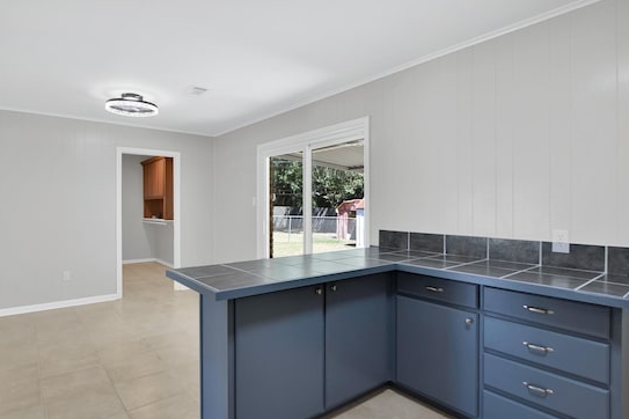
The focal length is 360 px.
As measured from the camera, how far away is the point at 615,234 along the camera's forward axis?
201 cm

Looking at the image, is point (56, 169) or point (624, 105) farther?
point (56, 169)

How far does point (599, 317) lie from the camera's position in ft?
5.40

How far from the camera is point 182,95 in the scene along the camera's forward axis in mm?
3710

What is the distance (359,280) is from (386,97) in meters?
1.68

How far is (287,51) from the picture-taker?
2701 mm

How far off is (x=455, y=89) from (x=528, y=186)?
873 millimetres

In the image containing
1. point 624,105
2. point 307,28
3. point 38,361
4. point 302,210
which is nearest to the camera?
point 624,105

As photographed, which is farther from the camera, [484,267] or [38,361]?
[38,361]

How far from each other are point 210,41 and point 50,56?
50.6 inches

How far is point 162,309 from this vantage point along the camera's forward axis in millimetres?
4407

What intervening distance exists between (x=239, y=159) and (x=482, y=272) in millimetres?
3906

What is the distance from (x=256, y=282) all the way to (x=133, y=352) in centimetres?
211

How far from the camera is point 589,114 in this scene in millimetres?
2095

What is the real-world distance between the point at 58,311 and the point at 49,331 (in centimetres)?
79

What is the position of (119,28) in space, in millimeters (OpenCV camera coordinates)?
(-1259, -1171, 2282)

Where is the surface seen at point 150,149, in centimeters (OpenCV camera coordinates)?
(-239, -87, 515)

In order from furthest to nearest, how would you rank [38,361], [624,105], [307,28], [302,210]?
[302,210], [38,361], [307,28], [624,105]

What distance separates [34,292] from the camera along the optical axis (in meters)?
4.26

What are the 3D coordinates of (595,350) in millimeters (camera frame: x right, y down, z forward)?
(1236, 620, 1652)

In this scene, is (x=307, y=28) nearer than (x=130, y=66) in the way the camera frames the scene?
Yes

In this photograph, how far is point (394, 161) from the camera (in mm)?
3081

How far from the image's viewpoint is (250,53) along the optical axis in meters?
2.73
